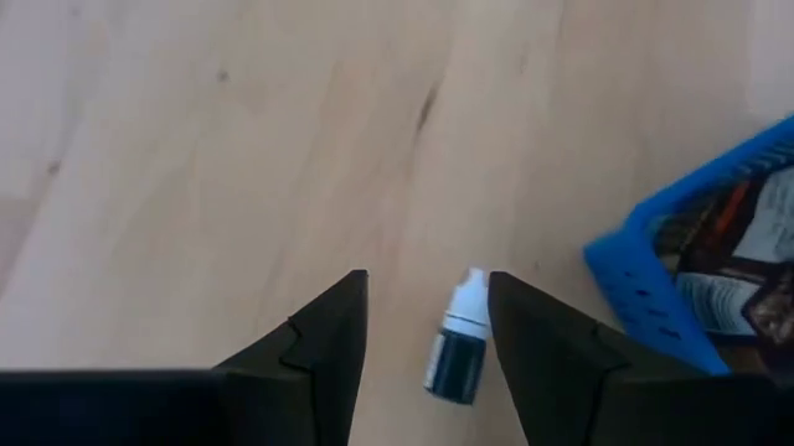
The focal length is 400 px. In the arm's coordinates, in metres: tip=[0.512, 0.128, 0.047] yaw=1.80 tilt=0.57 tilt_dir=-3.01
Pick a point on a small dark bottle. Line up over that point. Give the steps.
Small dark bottle: at (459, 346)
Spot straight below the gripper: (413, 294)
Gap right in the image ≈ 0.016 m
Gap up in the image ≈ -0.019 m
Image right, in the arm's axes = (cos(yaw), sin(yaw)) = (cos(1.80), sin(1.80)) = (-0.227, 0.974)
Image up, in the arm's axes = (-sin(yaw), cos(yaw)) = (-0.974, -0.227)
Move = gap right · image right + gap up · image up = 0.016 · (-0.227, 0.974) + (-0.019) · (-0.974, -0.227) = (0.015, 0.020) m
New position = tip + move = (0.512, 0.128) + (0.015, 0.020) = (0.527, 0.148) m
Distance to move = √(0.015² + 0.020²) = 0.025 m
Lined up before moving (within 0.02 m)? 0.025 ≥ 0.02, so no
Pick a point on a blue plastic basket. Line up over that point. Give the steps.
Blue plastic basket: at (633, 278)
Spot straight below the gripper: (413, 294)
Gap right in the image ≈ 0.069 m
Gap up in the image ≈ 0.004 m
Image right, in the arm's axes = (cos(yaw), sin(yaw)) = (cos(1.80), sin(1.80)) = (-0.227, 0.974)
Image up, in the arm's axes = (-sin(yaw), cos(yaw)) = (-0.974, -0.227)
Move = gap right · image right + gap up · image up = 0.069 · (-0.227, 0.974) + 0.004 · (-0.974, -0.227) = (-0.020, 0.066) m
New position = tip + move = (0.512, 0.128) + (-0.020, 0.066) = (0.492, 0.194) m
Distance to move = √((-0.020)² + 0.066²) = 0.069 m
Lined up before moving (within 0.02 m)? 0.069 ≥ 0.02, so no
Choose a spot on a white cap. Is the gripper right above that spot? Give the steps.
White cap: at (467, 321)
Spot straight below the gripper: (413, 294)
Gap right in the image ≈ 0.020 m
Gap up in the image ≈ -0.011 m
Image right, in the arm's axes = (cos(yaw), sin(yaw)) = (cos(1.80), sin(1.80)) = (-0.227, 0.974)
Image up, in the arm's axes = (-sin(yaw), cos(yaw)) = (-0.974, -0.227)
Move = gap right · image right + gap up · image up = 0.020 · (-0.227, 0.974) + (-0.011) · (-0.974, -0.227) = (0.006, 0.022) m
New position = tip + move = (0.512, 0.128) + (0.006, 0.022) = (0.518, 0.150) m
Distance to move = √(0.006² + 0.022²) = 0.023 m
Lined up (within 0.02 m)? 0.023 ≥ 0.02, so no
